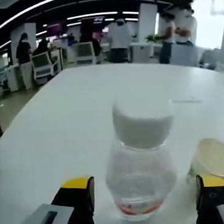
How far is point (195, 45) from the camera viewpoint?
156.9 cm

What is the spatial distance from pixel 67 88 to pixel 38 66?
2.303 metres

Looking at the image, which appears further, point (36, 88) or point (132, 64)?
point (36, 88)

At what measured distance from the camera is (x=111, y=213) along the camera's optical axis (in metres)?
0.155

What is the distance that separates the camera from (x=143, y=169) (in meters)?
0.069

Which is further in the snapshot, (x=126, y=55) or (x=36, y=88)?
(x=36, y=88)

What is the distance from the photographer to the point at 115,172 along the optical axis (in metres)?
0.076

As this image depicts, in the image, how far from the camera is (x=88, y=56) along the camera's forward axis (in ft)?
7.839

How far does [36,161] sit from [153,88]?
0.476 m

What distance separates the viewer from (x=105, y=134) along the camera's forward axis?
307 mm

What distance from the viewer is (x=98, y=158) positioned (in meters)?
0.249

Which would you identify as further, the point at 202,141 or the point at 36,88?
the point at 36,88

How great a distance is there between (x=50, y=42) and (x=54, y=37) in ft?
0.532

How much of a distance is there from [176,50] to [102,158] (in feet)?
6.335

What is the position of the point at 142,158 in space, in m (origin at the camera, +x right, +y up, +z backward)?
(0.016, -0.025, -0.066)

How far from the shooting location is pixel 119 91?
0.508 m

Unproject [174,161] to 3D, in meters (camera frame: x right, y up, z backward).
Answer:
(0.119, -0.096, -0.220)
